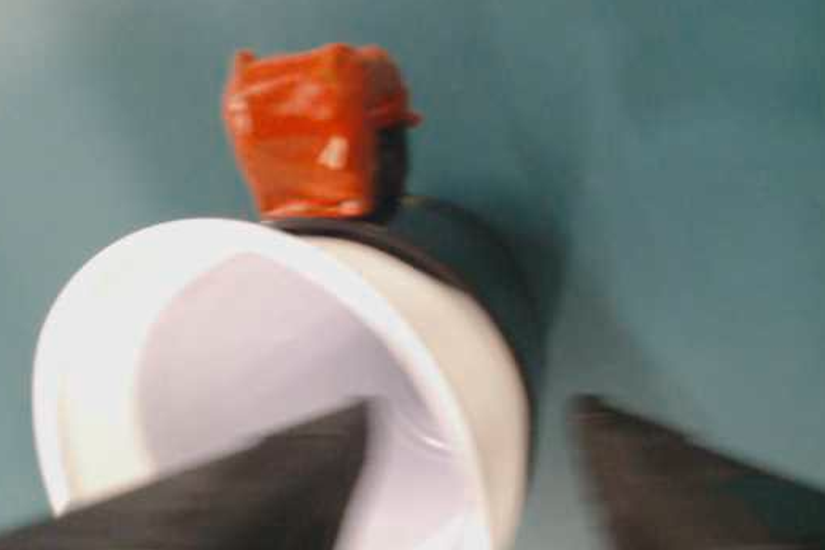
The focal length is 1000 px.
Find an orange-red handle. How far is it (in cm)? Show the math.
Location: (317, 126)
Edges: (316, 219), (324, 46)
Size in the image = √((324 - 316)² + (219 - 46)²) = 173 px
True size ≈ 2.6 cm
Depth = focal length · true size / size in the image = 1000 · 2.6 / 173 = 15.0 cm
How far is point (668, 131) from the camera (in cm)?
21.2
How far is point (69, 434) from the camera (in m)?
0.160
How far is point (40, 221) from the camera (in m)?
0.230
